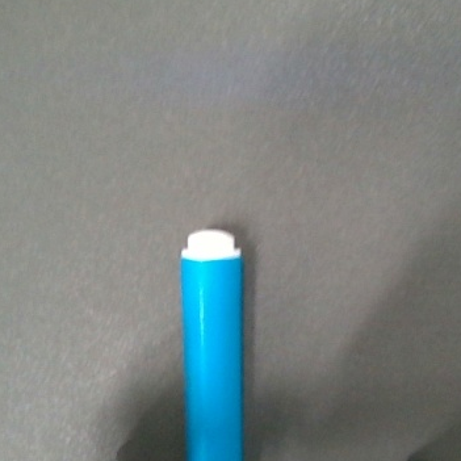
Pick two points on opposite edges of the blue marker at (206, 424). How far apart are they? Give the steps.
Physical size ≈ 1.4 cm
Edge pixels: (187, 425), (242, 423)
Size in the image = √((242 - 187)² + (425 - 423)²) = 55 px
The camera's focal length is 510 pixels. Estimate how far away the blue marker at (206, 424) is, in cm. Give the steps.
Distance from the camera = focal length × physical size / size in the image = 510 × 1.4 / 55 = 13.0 cm
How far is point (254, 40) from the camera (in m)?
0.126
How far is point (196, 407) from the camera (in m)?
0.129
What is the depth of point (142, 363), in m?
0.140
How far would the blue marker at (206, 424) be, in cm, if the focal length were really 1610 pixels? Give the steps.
Distance from the camera = focal length × physical size / size in the image = 1610 × 1.4 / 55 = 41.0 cm
